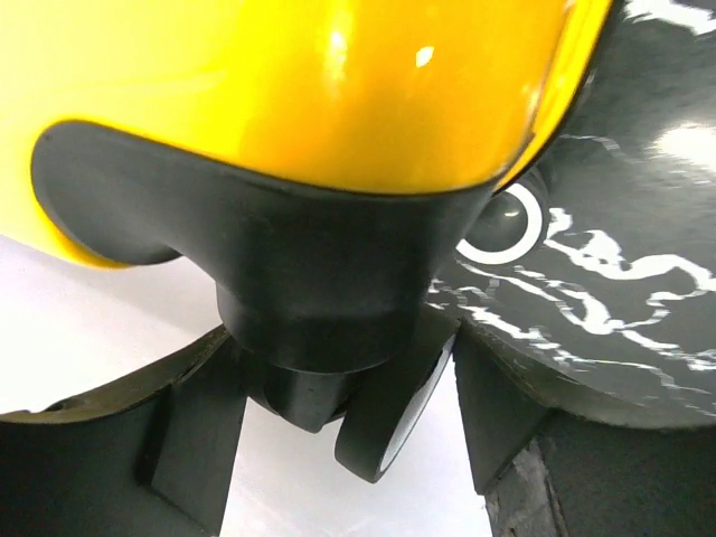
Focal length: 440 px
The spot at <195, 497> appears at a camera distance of 9.4 centimetres.
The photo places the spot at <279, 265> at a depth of 7.5 centimetres.
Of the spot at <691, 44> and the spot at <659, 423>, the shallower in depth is the spot at <659, 423>.
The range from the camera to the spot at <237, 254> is 7.5 centimetres.
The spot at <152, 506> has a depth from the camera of 7.5 centimetres.
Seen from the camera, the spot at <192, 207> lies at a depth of 6.9 centimetres.
